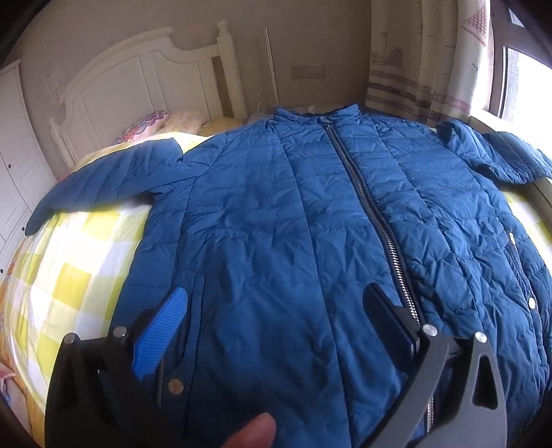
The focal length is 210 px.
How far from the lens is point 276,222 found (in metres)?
0.204

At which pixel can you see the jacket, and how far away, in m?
(293, 224), 0.199 m

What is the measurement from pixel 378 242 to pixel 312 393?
0.134 m

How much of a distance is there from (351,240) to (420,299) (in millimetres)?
80

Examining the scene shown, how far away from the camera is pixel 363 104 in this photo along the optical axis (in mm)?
985

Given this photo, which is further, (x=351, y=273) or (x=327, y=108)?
(x=327, y=108)

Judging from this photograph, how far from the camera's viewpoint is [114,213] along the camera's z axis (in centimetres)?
25.3

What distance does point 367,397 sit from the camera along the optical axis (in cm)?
8.8

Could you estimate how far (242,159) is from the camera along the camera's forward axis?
312 millimetres

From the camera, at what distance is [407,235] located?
0.552 ft

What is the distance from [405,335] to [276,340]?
0.279 ft

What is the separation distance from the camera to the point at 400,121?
355 mm

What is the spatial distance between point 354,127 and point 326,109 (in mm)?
699

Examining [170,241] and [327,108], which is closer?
[170,241]

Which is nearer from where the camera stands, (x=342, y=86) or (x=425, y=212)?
(x=425, y=212)

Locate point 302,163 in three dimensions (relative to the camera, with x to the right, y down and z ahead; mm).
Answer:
(38, -86, 283)

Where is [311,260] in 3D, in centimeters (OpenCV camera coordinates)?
(2.9, 2.8, 16.7)

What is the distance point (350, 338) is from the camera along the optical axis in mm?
118
